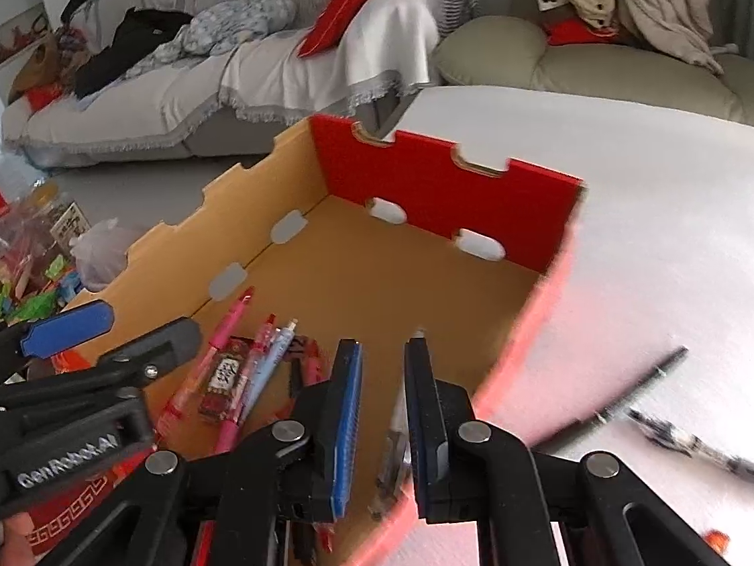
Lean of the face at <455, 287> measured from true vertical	89 degrees
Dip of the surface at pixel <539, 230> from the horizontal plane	89 degrees
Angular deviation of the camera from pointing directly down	41 degrees
